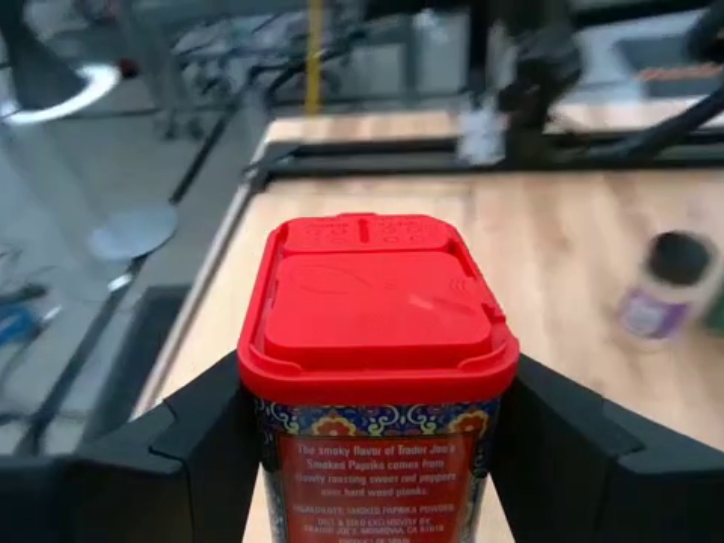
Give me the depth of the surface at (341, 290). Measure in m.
0.089 metres
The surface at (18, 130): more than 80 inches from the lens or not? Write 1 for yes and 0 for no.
1
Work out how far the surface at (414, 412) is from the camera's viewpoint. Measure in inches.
3.1 inches
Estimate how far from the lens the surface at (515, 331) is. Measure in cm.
50.2 centimetres
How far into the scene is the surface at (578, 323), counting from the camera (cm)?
50.1 centimetres
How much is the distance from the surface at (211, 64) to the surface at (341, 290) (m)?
3.335 metres
